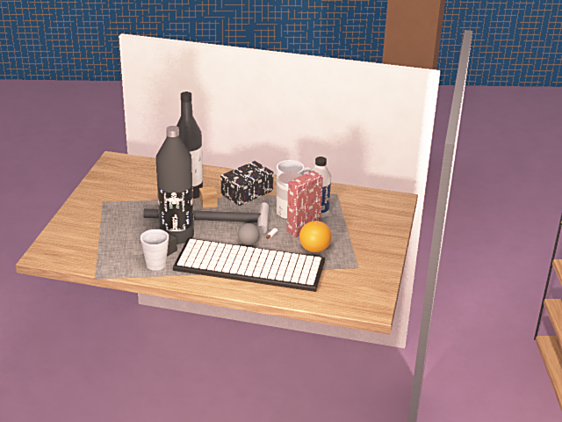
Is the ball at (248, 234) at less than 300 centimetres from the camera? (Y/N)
Y.
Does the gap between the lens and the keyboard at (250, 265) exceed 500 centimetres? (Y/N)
N.
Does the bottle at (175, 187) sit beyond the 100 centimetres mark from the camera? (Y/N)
Y.
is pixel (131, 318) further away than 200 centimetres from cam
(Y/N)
Y.
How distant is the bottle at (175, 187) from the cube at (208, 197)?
They're about 23 centimetres apart.
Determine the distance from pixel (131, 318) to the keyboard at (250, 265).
Around 111 centimetres.
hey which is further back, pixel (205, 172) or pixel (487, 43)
Pixel (487, 43) is the farther one.
